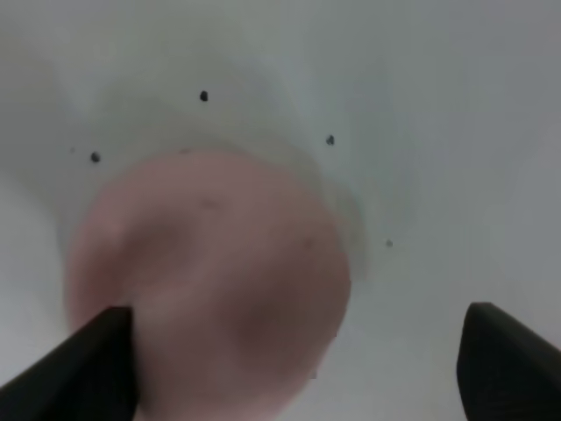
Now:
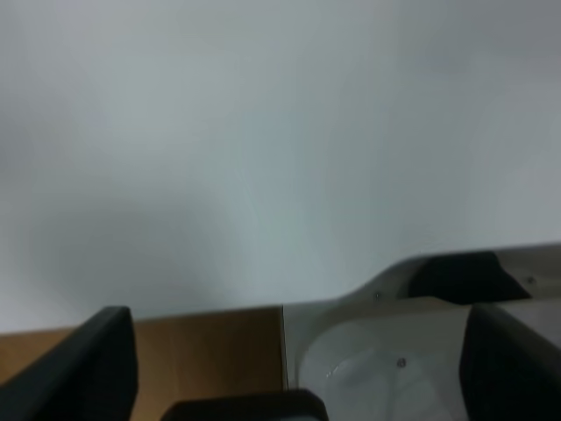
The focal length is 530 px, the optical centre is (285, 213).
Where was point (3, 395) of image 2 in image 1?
on the gripper
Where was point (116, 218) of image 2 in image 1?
out of view
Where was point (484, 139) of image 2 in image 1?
out of view
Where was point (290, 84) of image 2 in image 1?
out of view
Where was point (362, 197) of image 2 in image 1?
out of view
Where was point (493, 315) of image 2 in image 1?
on the gripper
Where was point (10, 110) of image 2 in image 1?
out of view
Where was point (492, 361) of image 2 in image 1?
on the gripper
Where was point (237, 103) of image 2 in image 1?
out of view
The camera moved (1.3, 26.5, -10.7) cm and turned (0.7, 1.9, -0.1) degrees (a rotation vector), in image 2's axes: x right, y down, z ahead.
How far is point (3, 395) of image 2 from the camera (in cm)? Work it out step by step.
In image 1: it moves with the camera, so can't triangulate
Depth by eye: about 8.4 cm
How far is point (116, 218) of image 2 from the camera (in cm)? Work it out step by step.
In image 1: out of view, so can't triangulate
Depth by eye: about 32.4 cm
